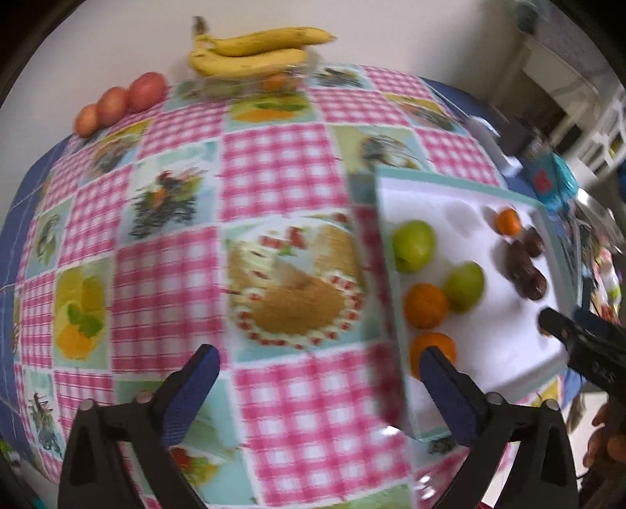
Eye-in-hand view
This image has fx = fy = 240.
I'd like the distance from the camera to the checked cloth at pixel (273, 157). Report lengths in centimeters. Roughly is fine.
About 22 centimeters

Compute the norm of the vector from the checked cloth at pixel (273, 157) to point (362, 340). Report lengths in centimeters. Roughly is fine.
About 19 centimeters

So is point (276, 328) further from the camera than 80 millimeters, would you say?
Yes

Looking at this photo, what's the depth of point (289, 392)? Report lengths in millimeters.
About 158 millimeters

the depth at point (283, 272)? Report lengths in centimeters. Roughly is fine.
About 19 centimeters

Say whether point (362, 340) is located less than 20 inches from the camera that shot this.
Yes

